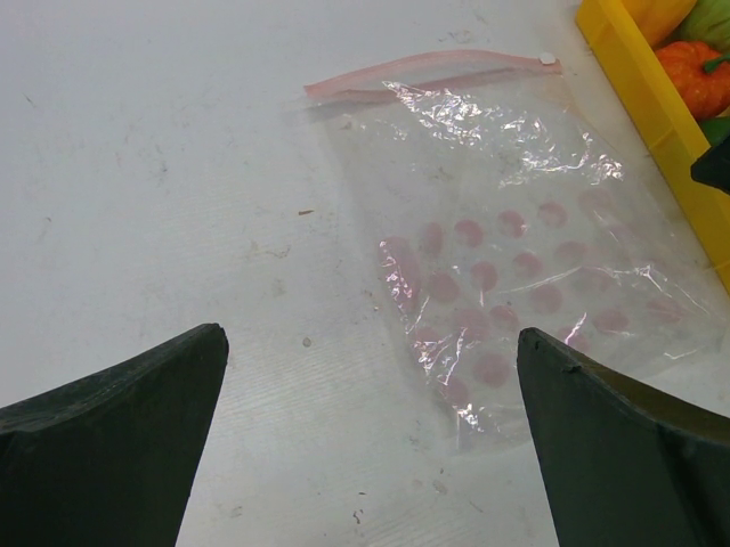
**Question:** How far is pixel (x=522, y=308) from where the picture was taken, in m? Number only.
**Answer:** 0.400

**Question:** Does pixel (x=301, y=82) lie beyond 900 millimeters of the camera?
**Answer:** no

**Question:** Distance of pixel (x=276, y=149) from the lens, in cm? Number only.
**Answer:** 43.5

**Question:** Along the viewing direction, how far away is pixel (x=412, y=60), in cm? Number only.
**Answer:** 47.5

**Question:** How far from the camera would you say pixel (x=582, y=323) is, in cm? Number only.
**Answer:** 39.9

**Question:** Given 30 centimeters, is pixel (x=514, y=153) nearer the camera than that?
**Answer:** no

